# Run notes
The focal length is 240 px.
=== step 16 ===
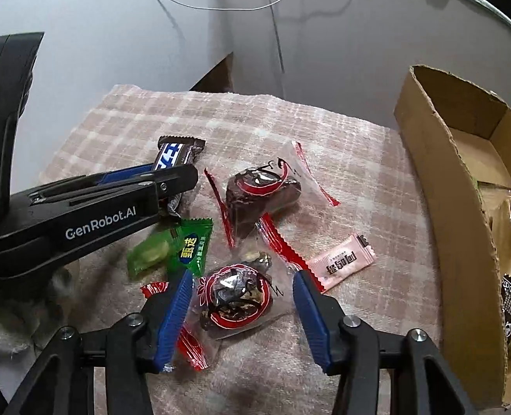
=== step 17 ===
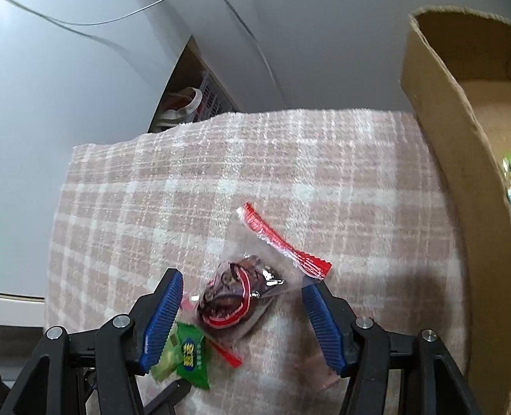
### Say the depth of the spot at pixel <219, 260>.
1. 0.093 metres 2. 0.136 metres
2

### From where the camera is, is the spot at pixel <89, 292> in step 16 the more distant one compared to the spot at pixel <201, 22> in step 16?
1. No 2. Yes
1

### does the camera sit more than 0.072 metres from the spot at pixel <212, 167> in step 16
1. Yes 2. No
1

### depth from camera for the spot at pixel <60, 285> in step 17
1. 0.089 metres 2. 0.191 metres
2

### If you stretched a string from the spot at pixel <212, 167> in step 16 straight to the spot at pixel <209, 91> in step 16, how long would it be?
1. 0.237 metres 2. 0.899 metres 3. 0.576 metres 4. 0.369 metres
3

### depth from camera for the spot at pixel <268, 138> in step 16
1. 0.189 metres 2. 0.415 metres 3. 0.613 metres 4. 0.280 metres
1

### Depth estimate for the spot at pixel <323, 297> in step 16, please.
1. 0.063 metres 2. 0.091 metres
2

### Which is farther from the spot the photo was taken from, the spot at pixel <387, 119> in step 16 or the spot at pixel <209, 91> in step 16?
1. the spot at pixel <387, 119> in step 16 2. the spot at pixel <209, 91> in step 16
2

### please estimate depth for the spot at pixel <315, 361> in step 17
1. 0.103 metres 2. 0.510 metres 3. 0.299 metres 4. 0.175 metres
1

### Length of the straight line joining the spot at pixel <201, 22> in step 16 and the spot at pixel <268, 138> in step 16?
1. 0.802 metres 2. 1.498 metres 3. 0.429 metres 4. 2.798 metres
3

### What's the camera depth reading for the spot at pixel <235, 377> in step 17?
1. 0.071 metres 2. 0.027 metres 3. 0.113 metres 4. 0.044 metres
3

